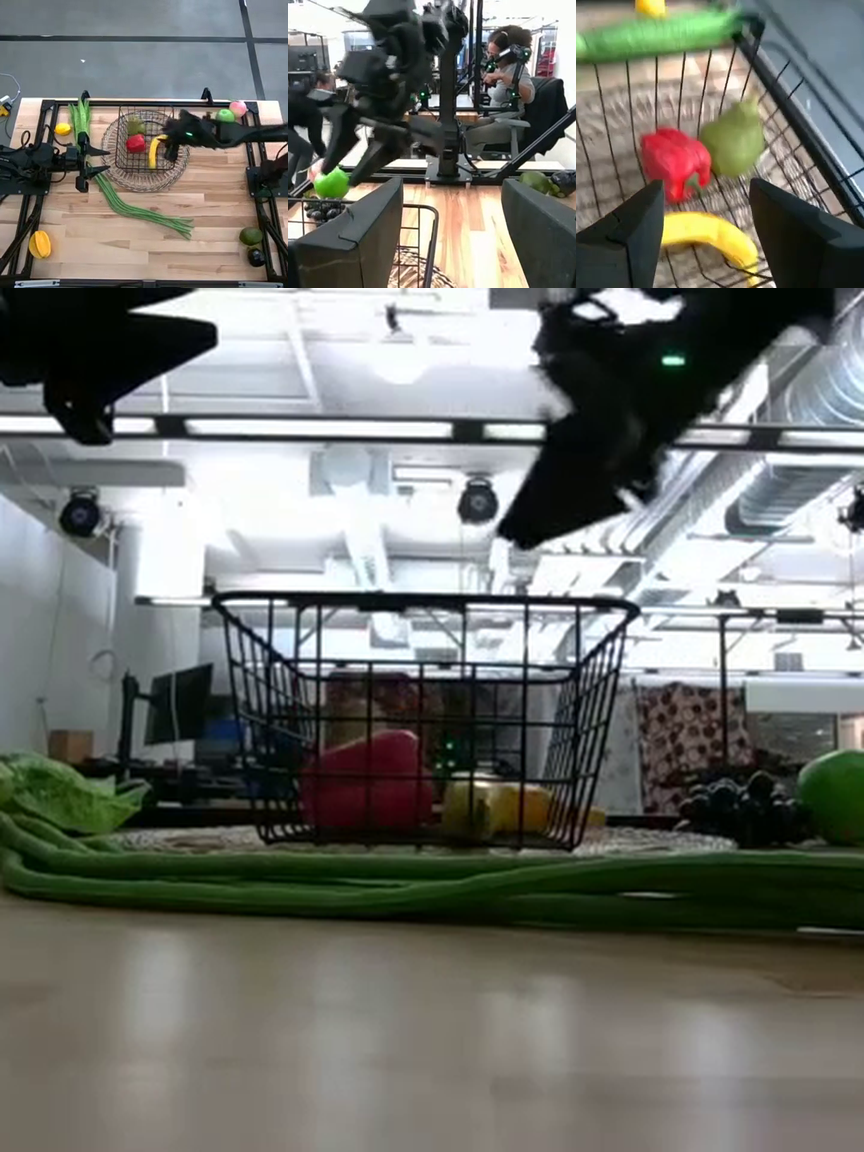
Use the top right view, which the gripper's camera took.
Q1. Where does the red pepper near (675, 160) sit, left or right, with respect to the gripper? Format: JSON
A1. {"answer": "left"}

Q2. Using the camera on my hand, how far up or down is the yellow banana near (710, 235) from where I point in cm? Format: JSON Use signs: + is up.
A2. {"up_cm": -9.2}

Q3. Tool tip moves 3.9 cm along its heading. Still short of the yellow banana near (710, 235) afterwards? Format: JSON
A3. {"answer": true}

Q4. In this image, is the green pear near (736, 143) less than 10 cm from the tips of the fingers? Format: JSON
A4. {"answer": false}

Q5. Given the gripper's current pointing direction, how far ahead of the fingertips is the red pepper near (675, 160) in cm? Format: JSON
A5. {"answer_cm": 14.2}

